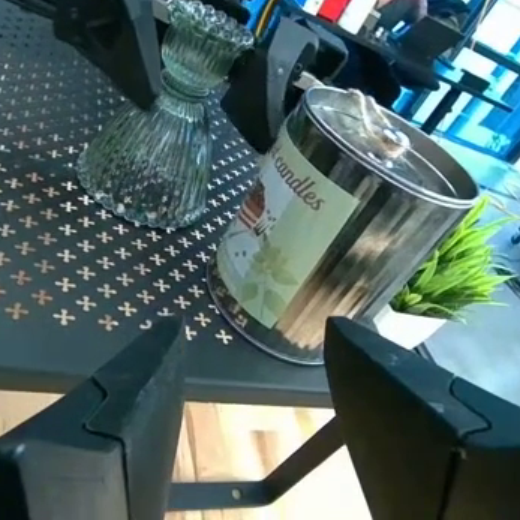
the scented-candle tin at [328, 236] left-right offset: 1 in to the right
